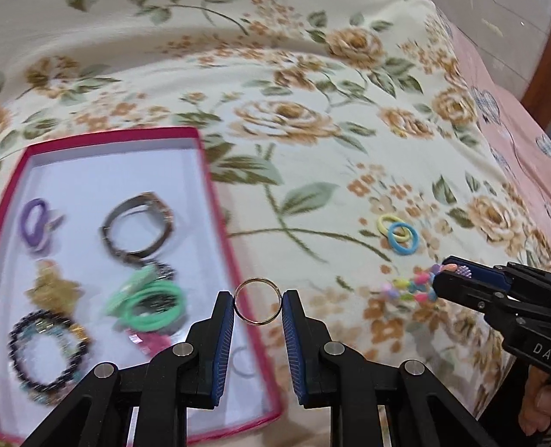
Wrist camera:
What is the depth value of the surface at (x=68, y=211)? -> 19.2 cm.
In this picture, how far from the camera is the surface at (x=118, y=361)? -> 13.5 cm.
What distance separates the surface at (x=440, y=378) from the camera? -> 15.3 cm.
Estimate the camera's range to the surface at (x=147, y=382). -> 5.8 cm.
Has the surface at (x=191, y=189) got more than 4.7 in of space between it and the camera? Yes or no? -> Yes.
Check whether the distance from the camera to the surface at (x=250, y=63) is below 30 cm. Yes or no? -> No.
